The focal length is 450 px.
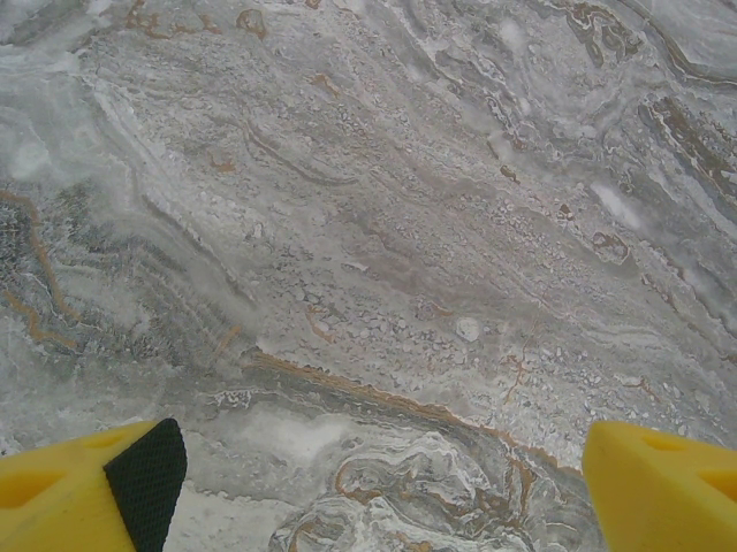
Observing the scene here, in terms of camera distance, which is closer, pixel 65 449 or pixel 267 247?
pixel 65 449

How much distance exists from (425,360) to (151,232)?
11.5 cm

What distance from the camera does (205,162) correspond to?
17.9cm

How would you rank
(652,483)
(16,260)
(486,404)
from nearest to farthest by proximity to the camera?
(652,483)
(16,260)
(486,404)

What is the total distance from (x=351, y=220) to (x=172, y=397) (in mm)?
95

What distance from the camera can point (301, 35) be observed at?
0.210m

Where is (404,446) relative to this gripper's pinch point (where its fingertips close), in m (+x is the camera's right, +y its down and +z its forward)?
(0.010, 0.029, 0.076)

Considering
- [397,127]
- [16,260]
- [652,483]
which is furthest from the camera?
[397,127]

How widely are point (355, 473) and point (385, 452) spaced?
0.043 feet

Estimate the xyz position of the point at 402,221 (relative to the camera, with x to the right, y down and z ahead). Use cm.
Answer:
(1.2, -2.4, 19.6)

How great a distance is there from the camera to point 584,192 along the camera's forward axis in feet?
0.757

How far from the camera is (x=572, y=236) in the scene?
22.0 centimetres

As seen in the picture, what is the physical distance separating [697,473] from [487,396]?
0.390ft

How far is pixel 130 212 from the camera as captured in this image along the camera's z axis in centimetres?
16.5

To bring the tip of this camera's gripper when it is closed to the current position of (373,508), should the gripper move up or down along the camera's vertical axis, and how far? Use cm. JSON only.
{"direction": "down", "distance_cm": 4.7}

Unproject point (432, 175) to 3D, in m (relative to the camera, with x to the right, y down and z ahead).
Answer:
(0.027, -0.047, 0.208)

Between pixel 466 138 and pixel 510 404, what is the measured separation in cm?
12.5

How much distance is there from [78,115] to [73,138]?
0.033 feet

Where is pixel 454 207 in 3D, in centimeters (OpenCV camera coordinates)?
(3.6, -3.1, 20.6)

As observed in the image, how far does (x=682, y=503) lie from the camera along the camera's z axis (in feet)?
0.208

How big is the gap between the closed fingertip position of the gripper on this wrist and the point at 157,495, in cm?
4.4

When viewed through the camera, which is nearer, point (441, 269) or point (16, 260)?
point (16, 260)

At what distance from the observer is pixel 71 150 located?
166 mm

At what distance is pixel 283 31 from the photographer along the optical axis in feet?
0.682

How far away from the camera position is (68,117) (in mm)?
169

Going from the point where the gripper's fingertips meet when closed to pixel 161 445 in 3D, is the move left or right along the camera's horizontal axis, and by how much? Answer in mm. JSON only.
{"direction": "left", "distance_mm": 42}

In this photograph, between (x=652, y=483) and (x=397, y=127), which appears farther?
(x=397, y=127)
